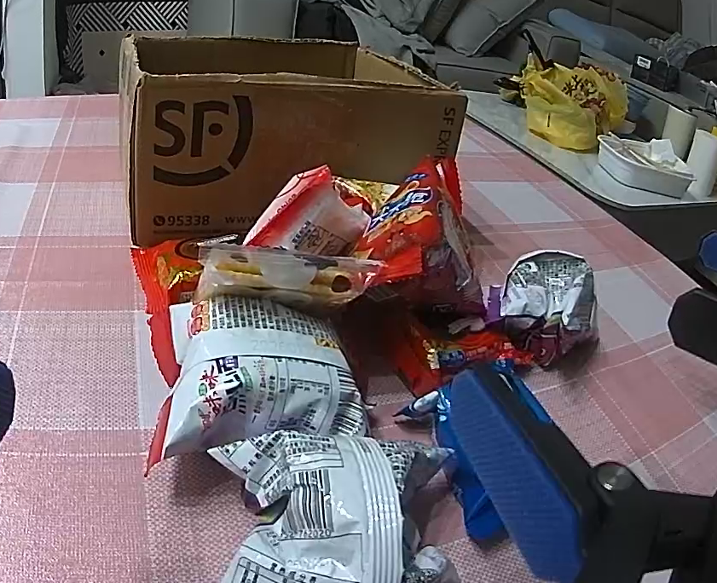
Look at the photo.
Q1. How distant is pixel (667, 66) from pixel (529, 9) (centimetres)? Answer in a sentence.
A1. The Euclidean distance from pixel (529, 9) to pixel (667, 66) measures 107.3 cm.

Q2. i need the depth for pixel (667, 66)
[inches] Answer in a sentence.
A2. From where the picture was taken, pixel (667, 66) is about 73.3 in away.

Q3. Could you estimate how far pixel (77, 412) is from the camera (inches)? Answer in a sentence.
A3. The camera is separated from pixel (77, 412) by 11.3 in.

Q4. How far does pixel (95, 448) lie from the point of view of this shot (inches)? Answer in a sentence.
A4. The depth of pixel (95, 448) is 10.7 in.

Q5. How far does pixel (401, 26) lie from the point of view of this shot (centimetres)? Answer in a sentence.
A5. In camera coordinates, pixel (401, 26) has a depth of 233.8 cm.

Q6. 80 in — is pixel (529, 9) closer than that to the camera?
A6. no

